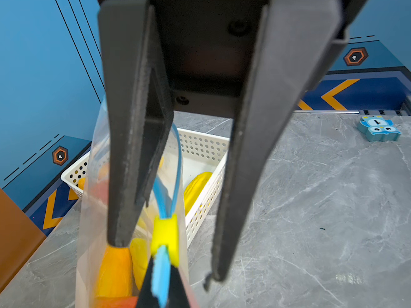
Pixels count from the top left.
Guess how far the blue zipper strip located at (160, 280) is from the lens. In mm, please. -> 75 millimetres
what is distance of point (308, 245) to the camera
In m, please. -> 0.380 metres
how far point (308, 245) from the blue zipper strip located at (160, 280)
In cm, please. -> 36.3 centimetres
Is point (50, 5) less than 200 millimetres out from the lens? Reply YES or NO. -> NO
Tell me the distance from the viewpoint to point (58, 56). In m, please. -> 0.435 metres
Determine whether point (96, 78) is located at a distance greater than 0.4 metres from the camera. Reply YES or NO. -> YES
